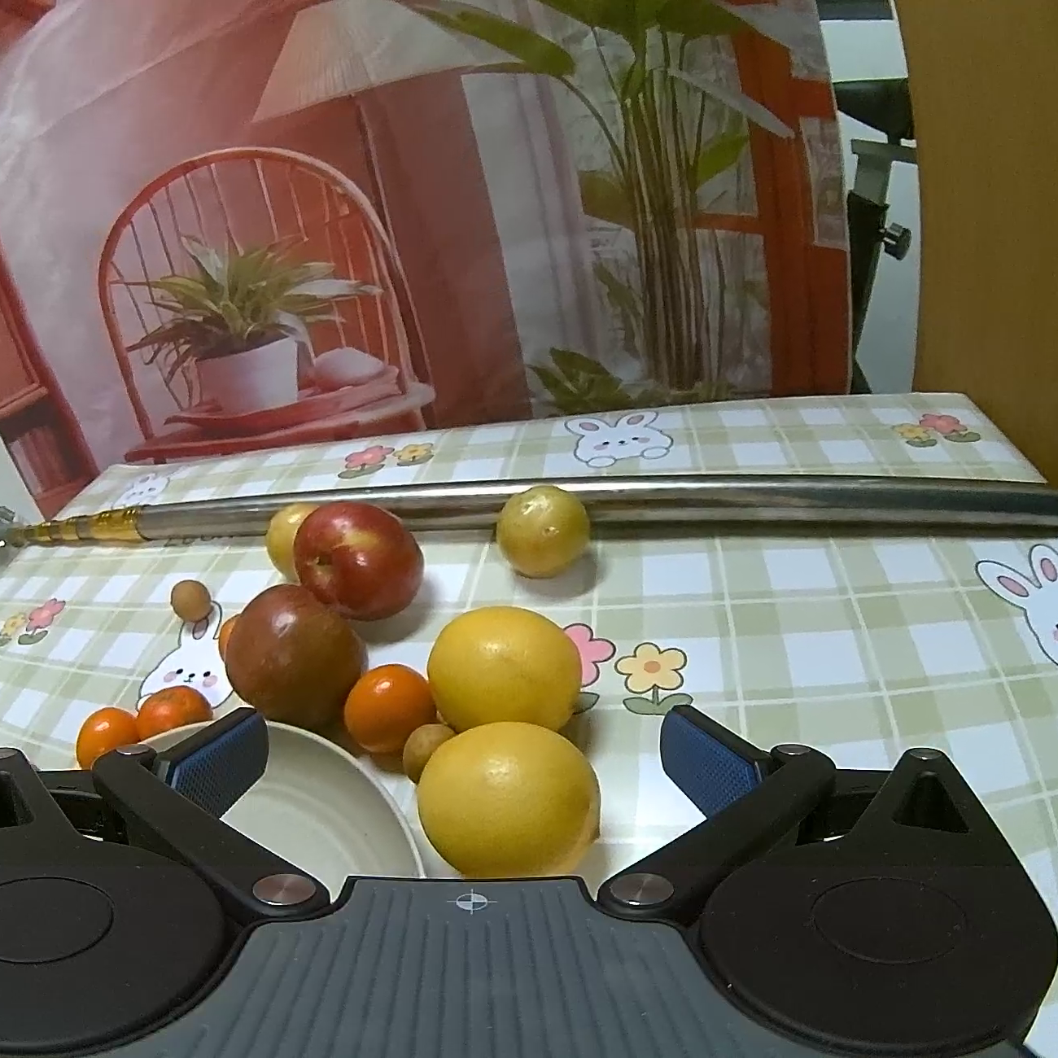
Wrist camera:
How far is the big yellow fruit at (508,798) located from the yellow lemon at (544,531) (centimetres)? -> 16.0 cm
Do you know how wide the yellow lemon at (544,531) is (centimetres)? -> 4.9 cm
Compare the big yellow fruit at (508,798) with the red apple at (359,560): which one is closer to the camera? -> The big yellow fruit
